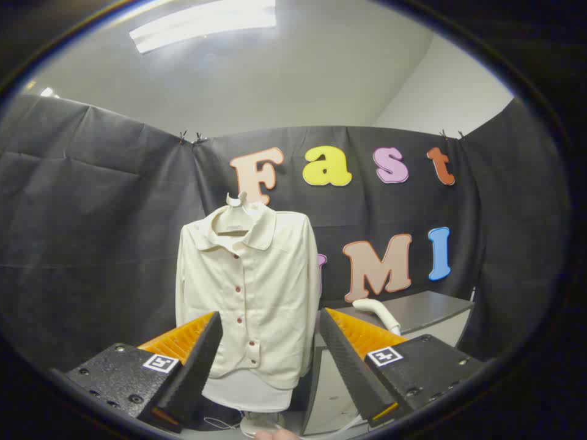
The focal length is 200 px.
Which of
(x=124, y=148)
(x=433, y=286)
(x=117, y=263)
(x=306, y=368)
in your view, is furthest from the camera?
(x=433, y=286)

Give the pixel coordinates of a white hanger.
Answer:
(238,205)

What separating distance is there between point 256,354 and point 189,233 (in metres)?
0.447

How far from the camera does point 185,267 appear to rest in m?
0.519

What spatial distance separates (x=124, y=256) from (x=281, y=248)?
23.66 inches

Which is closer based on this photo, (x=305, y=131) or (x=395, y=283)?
(x=395, y=283)

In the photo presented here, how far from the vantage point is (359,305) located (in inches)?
24.50

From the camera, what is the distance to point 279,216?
0.546 meters

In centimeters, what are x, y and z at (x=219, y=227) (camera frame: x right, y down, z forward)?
(-21.7, 2.3, 55.8)

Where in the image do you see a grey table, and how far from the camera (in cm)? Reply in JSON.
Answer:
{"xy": [426, 308], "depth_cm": 50.1}

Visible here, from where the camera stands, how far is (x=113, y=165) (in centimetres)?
53.4

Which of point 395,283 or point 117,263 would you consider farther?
point 395,283

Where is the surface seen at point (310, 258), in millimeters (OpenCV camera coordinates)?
(46, 114, 508)

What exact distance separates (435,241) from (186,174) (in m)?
1.351

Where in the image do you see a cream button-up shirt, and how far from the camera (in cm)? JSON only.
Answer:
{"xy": [249, 293], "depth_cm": 45.9}

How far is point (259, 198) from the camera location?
92.0cm

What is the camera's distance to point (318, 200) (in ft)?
2.974

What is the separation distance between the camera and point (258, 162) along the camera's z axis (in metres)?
0.958

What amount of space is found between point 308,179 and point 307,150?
0.625ft

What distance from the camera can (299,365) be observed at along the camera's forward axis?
0.380 meters

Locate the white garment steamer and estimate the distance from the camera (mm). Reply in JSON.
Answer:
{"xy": [378, 311], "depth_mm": 532}
